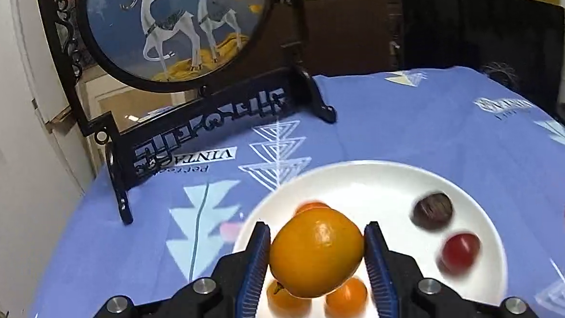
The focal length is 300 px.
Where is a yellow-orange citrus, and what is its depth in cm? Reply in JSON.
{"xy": [316, 257], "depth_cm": 10.5}
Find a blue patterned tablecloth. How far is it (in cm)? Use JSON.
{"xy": [416, 125], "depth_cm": 48.3}
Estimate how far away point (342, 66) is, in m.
1.204
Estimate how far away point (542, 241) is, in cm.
25.7
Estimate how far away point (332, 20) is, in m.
1.103
